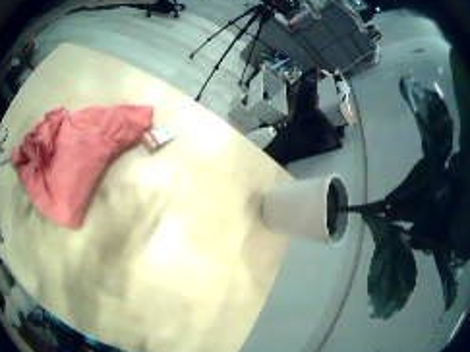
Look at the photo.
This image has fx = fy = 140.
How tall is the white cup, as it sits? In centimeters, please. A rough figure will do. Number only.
21

